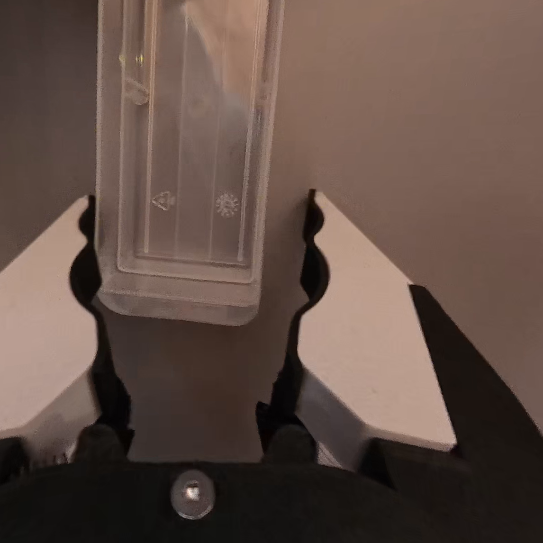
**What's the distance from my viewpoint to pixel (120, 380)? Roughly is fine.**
Approximately 17 centimeters

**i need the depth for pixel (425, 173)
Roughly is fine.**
Approximately 16 centimeters

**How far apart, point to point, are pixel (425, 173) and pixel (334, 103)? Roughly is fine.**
Approximately 4 centimeters

